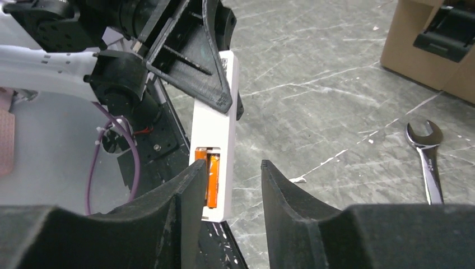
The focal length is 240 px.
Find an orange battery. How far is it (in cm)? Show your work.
Position in the image: (215, 157)
Opposite edges: (211, 208), (215, 154)
Size in the image = √((215 − 211)² + (208 − 154)²) = 54 px
Real size ≈ 4.4 cm
Distance from the camera = focal length × real size / size in the image = 240 × 4.4 / 54 = 19.6 cm
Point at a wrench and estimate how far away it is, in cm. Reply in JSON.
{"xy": [426, 144], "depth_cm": 35.2}
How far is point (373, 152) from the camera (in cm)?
36.8
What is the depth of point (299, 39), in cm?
51.3
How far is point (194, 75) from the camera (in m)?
0.214
